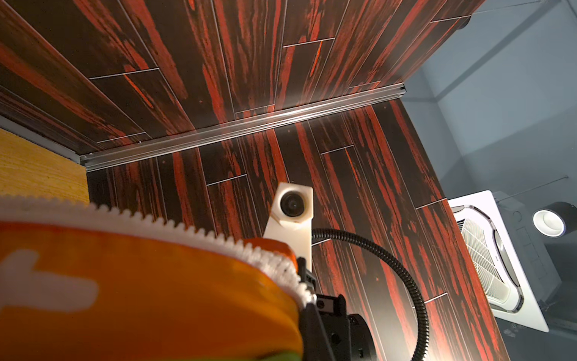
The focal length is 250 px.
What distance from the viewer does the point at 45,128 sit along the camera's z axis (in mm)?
519

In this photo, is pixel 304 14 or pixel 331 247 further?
pixel 331 247

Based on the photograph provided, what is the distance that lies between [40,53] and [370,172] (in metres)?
0.734

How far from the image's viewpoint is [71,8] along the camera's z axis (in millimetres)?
313

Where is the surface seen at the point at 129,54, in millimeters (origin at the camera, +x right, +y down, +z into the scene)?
(-247, -184, 400)

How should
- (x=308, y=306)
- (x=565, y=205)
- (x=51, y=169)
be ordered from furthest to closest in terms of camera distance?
1. (x=565, y=205)
2. (x=51, y=169)
3. (x=308, y=306)

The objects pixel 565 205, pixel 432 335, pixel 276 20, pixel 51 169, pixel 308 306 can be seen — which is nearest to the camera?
pixel 308 306

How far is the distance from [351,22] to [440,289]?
0.681 m

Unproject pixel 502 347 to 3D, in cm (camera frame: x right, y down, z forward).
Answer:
(58.8, 42.8, 69.7)

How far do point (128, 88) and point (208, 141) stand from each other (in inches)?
10.73

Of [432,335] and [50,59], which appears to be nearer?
[50,59]

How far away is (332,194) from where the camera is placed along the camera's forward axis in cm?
73.7

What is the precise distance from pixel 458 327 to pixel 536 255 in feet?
6.088

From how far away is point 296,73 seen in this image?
59.2cm

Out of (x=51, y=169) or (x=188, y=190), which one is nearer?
(x=51, y=169)

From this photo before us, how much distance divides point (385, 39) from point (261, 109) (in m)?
0.344

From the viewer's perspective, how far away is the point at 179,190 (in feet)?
2.287

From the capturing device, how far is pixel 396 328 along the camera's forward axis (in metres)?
0.676

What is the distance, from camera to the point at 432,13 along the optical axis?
20.50 inches

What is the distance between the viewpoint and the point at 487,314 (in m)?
0.710

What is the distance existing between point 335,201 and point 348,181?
70mm

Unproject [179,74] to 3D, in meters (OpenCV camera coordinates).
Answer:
(-0.202, -0.185, 0.476)

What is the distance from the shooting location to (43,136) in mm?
535
